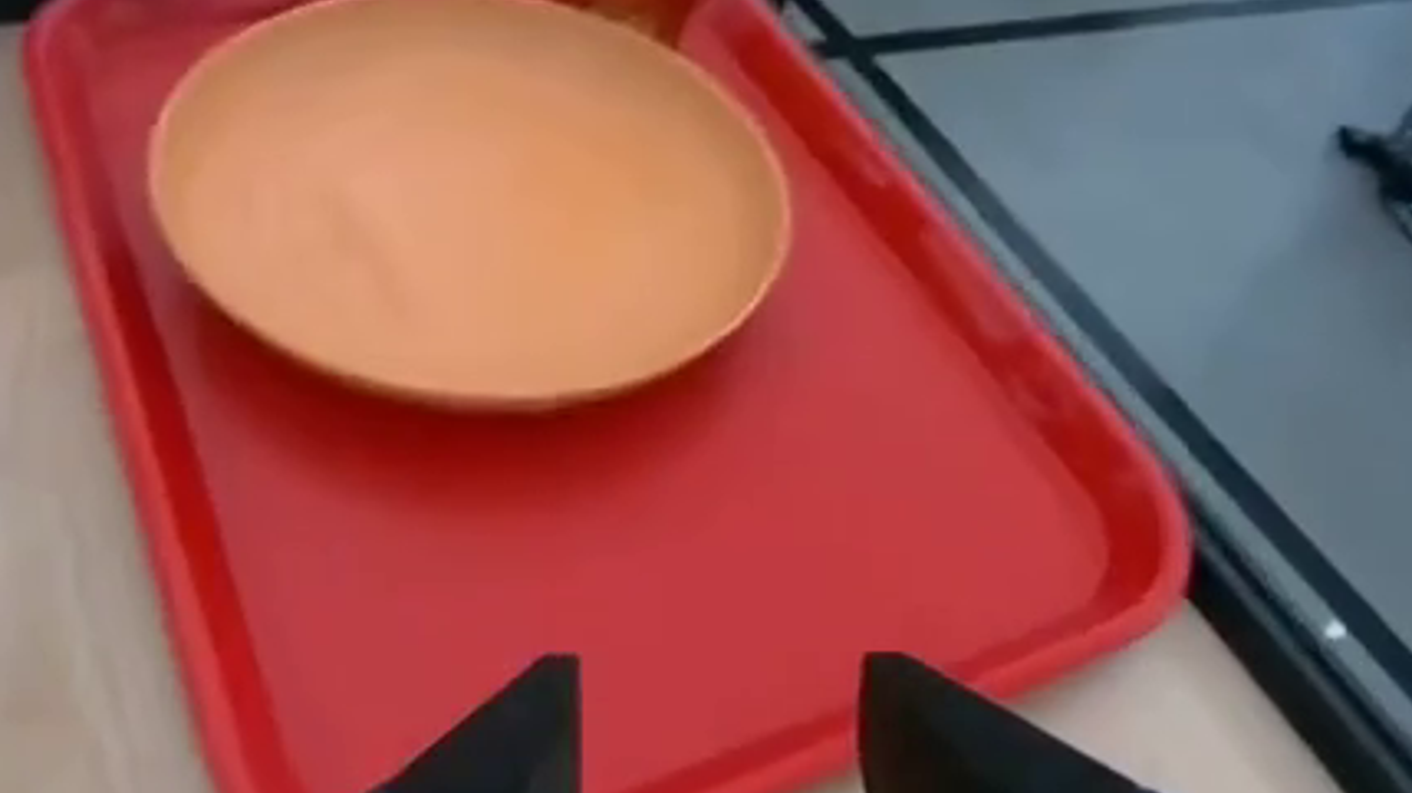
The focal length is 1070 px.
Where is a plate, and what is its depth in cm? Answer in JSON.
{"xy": [465, 182], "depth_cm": 44.3}
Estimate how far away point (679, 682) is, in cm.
33.4
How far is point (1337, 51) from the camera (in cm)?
273.9
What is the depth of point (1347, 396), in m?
1.964
